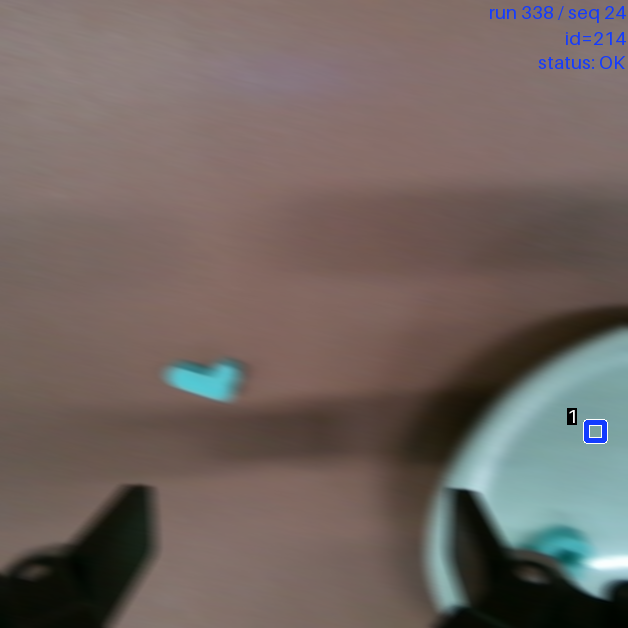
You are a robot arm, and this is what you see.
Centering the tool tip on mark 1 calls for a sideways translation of 12.1 centimeters to the right.
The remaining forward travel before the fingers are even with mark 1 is 4.9 centimeters.
